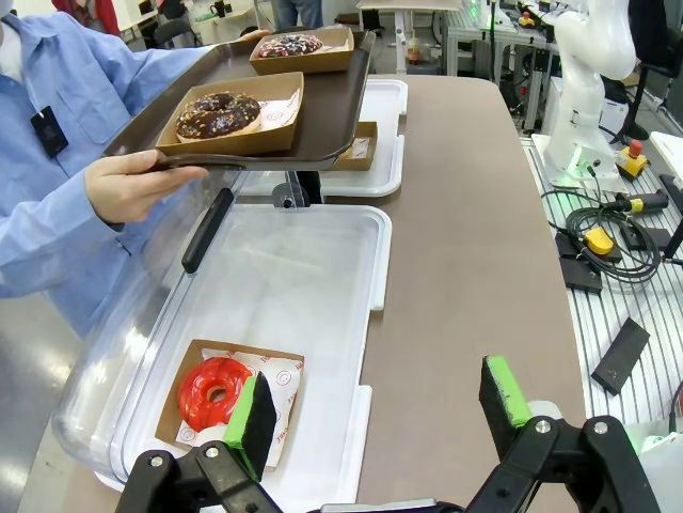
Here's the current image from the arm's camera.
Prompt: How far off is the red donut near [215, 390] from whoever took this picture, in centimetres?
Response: Maybe 38.9 centimetres.

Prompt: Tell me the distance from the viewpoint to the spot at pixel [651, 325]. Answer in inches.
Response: Looks like 24.1 inches.

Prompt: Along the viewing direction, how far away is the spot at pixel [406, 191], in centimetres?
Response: Maybe 65.4 centimetres.

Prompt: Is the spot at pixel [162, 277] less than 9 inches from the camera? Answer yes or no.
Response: No

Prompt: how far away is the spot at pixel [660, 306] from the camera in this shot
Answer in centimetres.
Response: Roughly 64.3 centimetres from the viewpoint.

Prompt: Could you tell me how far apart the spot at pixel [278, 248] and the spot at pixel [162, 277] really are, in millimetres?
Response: Just about 174 millimetres.

